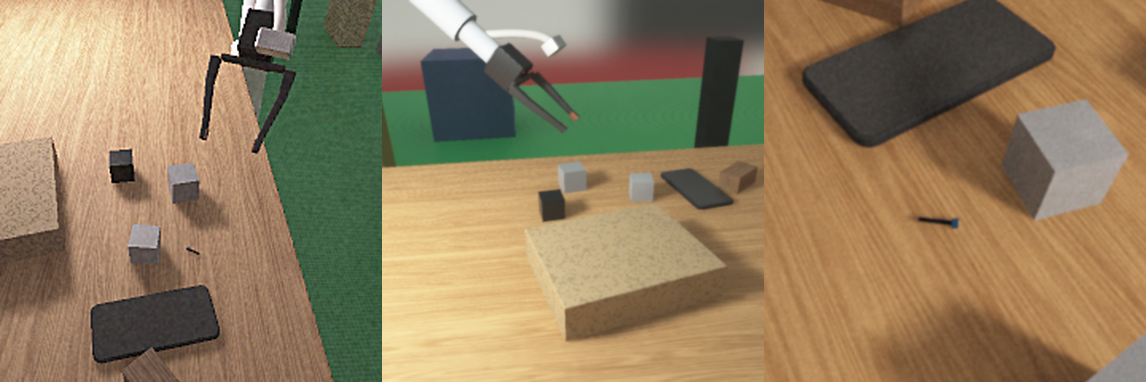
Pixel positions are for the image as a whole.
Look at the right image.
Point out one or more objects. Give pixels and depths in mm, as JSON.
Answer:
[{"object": "cube", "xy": [1063, 158], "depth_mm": 252}, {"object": "phone", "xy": [924, 69], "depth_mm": 319}, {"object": "bolt", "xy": [941, 222], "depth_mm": 262}]

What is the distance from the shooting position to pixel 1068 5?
0.39 metres

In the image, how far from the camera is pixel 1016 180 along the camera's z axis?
0.925 feet

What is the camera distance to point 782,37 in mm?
334

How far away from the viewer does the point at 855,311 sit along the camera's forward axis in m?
0.23

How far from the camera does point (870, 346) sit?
0.22m

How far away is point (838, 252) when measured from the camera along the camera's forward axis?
248 mm

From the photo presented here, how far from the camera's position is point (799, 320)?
8.87 inches

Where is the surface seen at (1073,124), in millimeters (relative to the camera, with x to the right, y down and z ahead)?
(52, -30, 266)

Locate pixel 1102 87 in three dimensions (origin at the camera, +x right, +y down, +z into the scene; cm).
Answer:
(8.3, -5.9, 34.0)

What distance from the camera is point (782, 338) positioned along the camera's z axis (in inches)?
8.64
